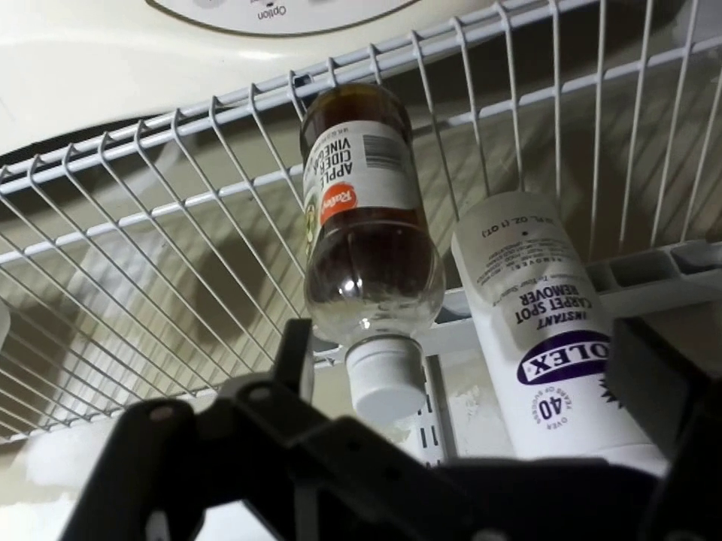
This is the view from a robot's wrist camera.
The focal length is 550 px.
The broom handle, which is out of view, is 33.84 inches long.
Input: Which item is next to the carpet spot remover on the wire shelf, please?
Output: The apple cider vinegar bottle
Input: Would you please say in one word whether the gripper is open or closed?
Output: Open
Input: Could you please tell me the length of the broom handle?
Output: 33.84 inches
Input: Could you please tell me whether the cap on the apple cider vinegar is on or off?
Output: The cap is on
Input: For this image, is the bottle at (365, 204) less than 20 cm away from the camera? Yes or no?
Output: No
